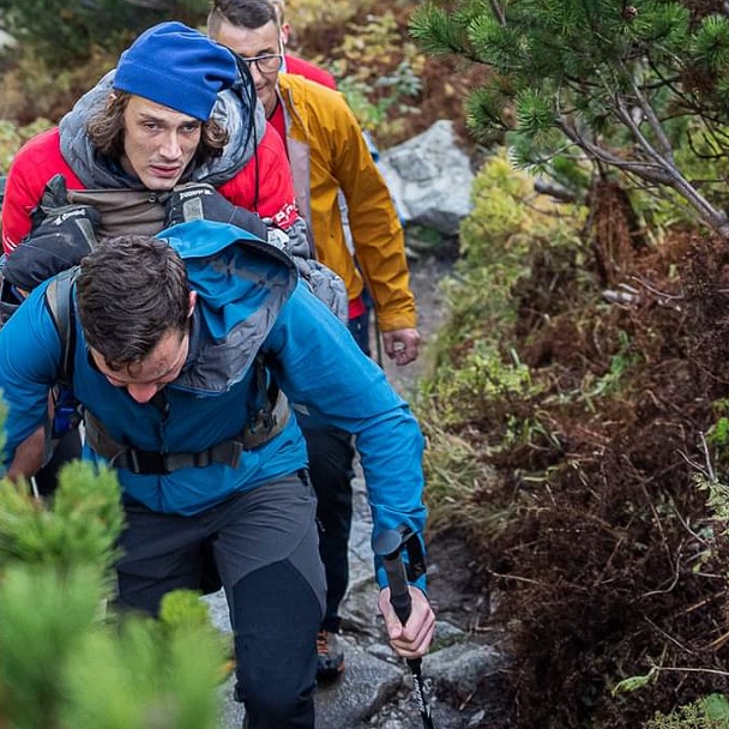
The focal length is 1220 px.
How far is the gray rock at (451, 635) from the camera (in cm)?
475.8
